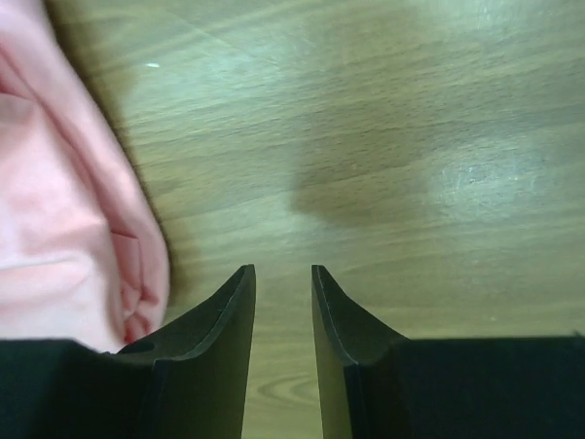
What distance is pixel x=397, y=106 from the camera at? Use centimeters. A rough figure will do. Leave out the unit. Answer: 15
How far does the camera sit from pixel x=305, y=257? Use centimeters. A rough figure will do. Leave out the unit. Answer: 19
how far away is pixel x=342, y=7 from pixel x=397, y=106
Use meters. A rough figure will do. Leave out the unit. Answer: 0.04
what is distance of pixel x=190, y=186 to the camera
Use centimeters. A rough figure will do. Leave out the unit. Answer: 19
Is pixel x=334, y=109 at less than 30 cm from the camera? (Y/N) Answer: Y
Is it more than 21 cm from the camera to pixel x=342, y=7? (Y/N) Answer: N
